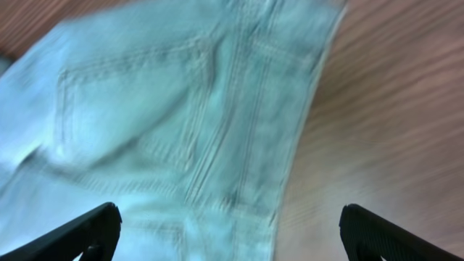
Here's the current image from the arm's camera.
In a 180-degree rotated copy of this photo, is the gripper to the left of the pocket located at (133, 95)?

yes

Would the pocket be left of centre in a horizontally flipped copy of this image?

no

